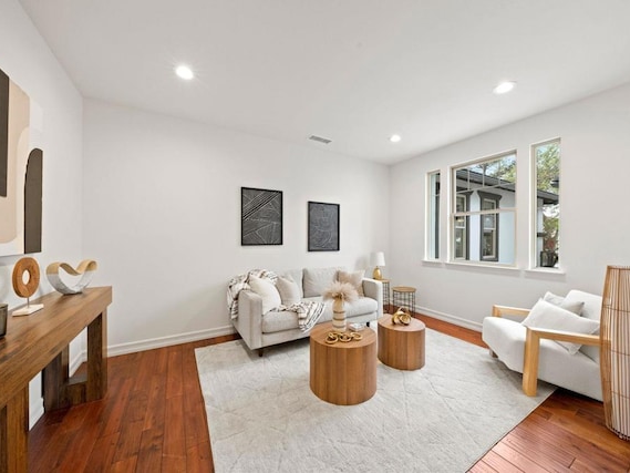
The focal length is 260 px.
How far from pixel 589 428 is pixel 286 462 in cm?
202

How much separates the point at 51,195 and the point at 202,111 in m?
1.63

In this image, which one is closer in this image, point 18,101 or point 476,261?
point 18,101

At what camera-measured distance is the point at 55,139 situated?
216 cm

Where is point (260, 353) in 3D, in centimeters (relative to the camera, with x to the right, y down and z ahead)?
(-57, 125, 277)

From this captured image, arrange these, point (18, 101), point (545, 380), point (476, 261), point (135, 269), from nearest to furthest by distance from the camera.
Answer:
1. point (18, 101)
2. point (545, 380)
3. point (135, 269)
4. point (476, 261)

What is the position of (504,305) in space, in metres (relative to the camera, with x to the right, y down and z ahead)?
(2.44, 0.88, 3.23)

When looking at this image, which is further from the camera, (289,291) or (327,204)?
(327,204)

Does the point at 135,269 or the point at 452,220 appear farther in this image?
the point at 452,220

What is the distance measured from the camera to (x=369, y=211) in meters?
4.70

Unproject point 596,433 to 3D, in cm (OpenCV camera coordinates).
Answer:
(184, 129, 162)

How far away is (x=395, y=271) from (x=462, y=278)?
1248 mm

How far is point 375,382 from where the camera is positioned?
2099 mm

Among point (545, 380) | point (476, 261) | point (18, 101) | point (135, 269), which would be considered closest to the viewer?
point (18, 101)

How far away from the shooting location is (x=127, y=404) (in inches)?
79.3

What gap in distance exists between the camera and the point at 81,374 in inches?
94.1

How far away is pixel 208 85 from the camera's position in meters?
2.50

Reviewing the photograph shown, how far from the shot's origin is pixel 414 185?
4.45 metres

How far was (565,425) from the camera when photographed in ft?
5.56

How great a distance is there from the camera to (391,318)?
272 cm

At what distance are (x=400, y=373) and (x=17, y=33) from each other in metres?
3.73

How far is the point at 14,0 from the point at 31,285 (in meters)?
1.73

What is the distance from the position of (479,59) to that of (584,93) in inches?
56.0
